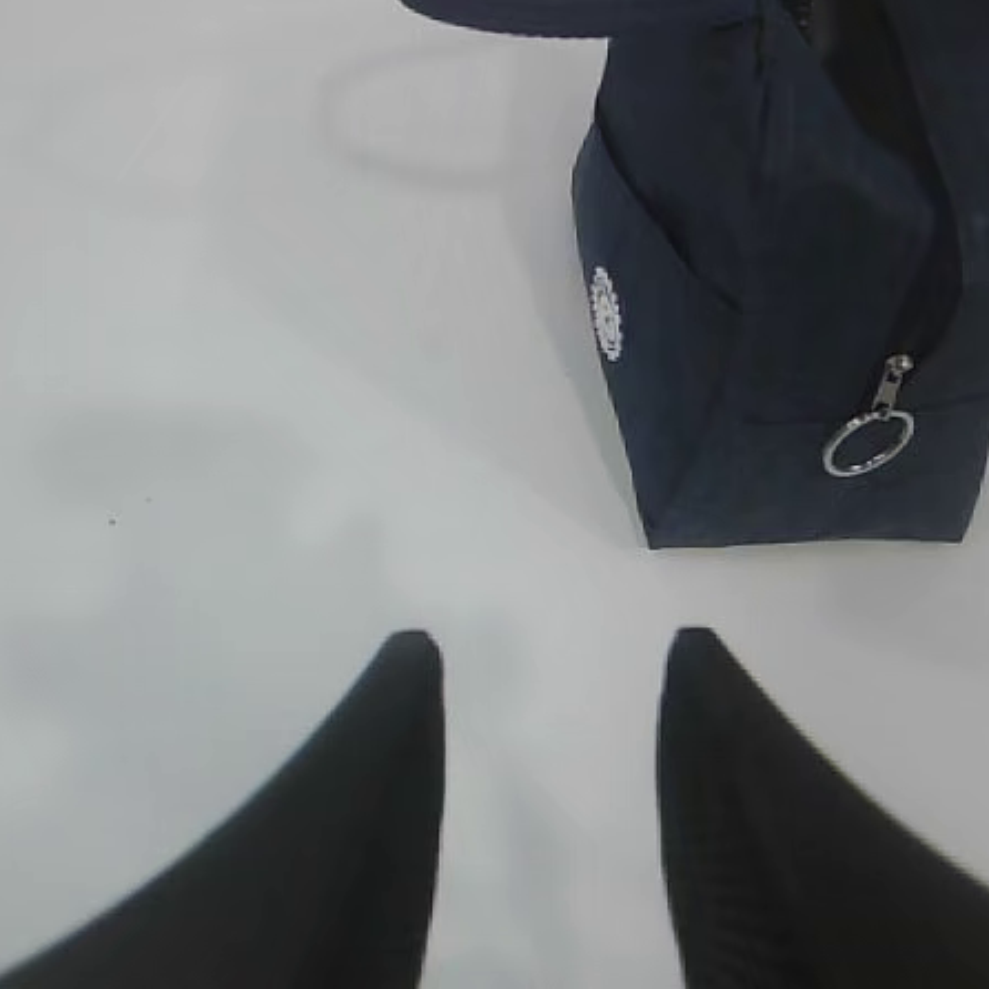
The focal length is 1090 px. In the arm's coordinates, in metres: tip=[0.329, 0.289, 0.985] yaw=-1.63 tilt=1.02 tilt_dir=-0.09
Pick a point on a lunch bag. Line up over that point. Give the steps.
Lunch bag: pixel (819, 260)
Going straight down, the gripper lands: below the image
Gap right in the image: about 0.085 m
Gap up in the image: about 0.179 m
Image right, in the arm's axes = (cos(yaw), sin(yaw)) = (cos(-1.63), sin(-1.63)) = (-0.059, -0.998)
Image up, in the arm's axes = (-sin(yaw), cos(yaw)) = (0.998, -0.059)
Move = gap right * image right + gap up * image up = 0.085 * (-0.059, -0.998) + 0.179 * (0.998, -0.059) = (0.174, -0.095) m
Goal = tip + move = (0.329, 0.289) + (0.174, -0.095) = (0.503, 0.194) m
Length of the move = sqrt(0.174^2 + (-0.095)^2) = 0.198 m
Lined up before moving (within 0.02 m)? 0.198 >= 0.02, so no
